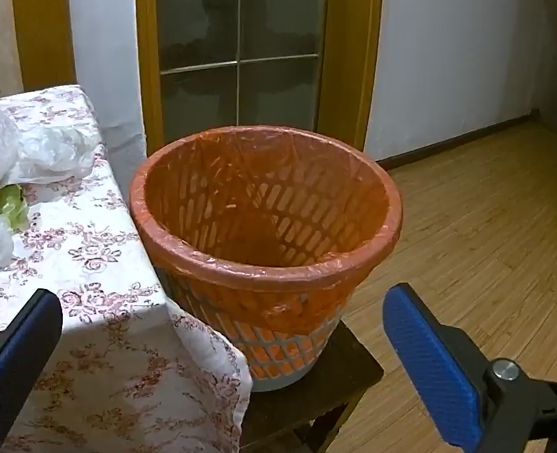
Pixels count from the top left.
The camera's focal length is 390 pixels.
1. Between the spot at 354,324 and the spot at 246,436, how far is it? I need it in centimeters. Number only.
81.4
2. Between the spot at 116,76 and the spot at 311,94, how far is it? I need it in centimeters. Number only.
108.3
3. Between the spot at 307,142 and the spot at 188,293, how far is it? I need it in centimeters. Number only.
26.1
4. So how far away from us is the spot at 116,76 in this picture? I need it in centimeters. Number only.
102.2
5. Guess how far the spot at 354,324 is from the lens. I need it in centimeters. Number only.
120.7
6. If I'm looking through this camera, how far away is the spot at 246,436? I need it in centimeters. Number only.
44.4
